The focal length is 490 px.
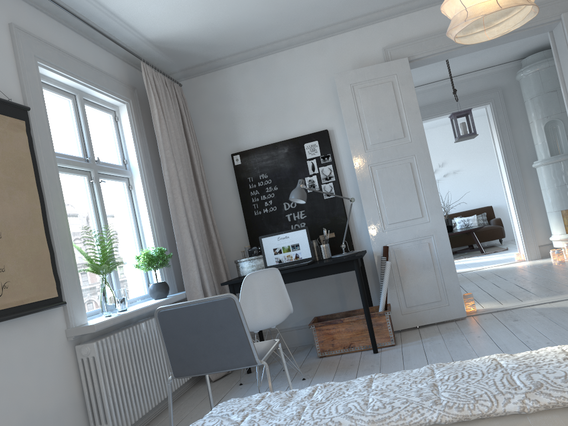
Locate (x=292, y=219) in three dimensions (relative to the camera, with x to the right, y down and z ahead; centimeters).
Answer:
(8, -2, 458)

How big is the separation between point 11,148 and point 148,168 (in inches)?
61.8

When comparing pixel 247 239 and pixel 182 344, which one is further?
pixel 247 239

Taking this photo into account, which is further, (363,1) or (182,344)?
(363,1)

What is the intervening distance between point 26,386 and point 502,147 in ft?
21.8

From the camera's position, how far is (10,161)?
255cm

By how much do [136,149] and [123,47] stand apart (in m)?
0.78

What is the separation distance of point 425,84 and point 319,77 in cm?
323

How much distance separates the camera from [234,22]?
13.2 ft

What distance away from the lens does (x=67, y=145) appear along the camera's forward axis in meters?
3.34

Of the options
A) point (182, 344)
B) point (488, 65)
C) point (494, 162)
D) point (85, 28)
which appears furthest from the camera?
point (494, 162)

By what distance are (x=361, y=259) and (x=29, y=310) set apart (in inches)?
106

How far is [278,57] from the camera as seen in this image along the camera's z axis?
4.67 m

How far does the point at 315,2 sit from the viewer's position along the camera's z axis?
3.98 meters

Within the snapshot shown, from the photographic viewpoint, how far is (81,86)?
11.3 feet

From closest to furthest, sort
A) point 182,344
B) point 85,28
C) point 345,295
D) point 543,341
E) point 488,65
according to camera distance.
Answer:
1. point 182,344
2. point 543,341
3. point 85,28
4. point 345,295
5. point 488,65

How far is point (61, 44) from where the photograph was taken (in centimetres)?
330

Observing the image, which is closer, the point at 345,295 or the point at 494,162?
the point at 345,295

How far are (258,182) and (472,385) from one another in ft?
12.4

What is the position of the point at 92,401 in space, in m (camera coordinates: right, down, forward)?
(-1.06, 0.99, 2.73)

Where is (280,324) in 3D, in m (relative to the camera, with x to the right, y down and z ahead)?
(-0.03, 0.97, 4.67)

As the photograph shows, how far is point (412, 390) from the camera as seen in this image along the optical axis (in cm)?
103

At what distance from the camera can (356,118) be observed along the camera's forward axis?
171 inches
